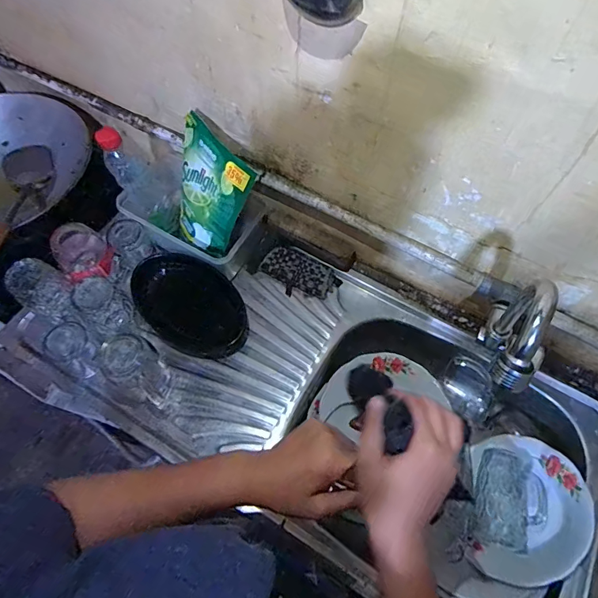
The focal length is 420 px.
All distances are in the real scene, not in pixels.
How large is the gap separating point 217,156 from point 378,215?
0.867ft

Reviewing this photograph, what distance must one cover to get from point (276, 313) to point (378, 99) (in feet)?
1.320

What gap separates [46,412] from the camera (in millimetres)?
1502

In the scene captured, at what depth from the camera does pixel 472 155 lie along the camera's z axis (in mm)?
485

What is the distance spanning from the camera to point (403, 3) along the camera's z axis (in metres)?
0.386

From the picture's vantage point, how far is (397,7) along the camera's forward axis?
0.392 m

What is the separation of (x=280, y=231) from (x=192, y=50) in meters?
0.317

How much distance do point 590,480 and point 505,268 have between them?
343mm

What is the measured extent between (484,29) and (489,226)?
257 millimetres

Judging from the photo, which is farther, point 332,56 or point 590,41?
point 332,56

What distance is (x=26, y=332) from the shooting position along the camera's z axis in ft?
2.433

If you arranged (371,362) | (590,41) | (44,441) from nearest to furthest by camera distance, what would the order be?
(590,41) → (371,362) → (44,441)

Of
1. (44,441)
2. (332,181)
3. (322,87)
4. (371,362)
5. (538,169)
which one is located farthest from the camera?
(44,441)

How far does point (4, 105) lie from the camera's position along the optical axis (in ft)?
2.875

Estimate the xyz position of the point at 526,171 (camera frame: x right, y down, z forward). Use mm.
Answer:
(257, -144, 466)

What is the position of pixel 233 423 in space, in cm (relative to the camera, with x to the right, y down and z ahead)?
(-10.3, 19.5, 68.7)

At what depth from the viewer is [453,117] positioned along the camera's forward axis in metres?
0.461

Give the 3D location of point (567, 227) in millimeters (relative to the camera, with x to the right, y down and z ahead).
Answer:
(321, -86, 495)

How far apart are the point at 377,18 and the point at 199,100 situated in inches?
13.52

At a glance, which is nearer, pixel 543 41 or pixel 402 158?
pixel 543 41

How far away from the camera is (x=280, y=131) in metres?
0.628

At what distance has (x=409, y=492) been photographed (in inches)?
14.00

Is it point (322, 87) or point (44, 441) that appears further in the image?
point (44, 441)
